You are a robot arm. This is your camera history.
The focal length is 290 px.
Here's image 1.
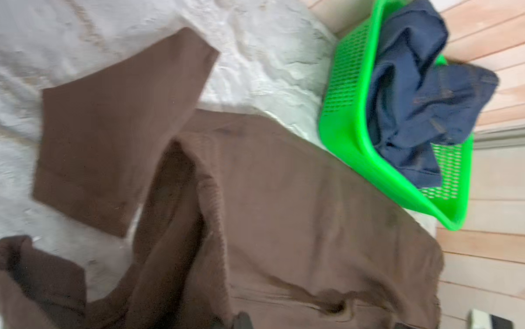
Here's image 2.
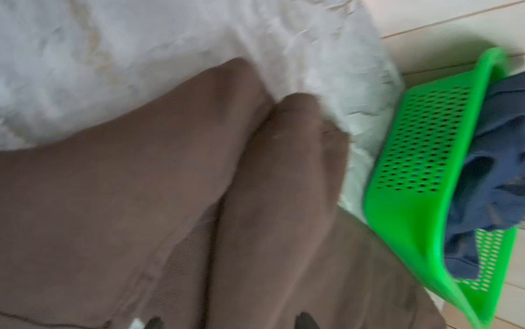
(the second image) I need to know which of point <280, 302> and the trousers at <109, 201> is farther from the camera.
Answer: Point <280, 302> is farther.
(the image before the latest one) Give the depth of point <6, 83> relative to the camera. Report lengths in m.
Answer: Roughly 0.223m from the viewpoint.
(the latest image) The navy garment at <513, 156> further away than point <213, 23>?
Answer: yep
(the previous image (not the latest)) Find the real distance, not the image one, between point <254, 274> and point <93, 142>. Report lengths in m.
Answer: It's about 0.241m.
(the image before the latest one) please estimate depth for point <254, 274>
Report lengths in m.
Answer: Close to 0.376m.
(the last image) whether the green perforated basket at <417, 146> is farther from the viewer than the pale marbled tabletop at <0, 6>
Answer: yep
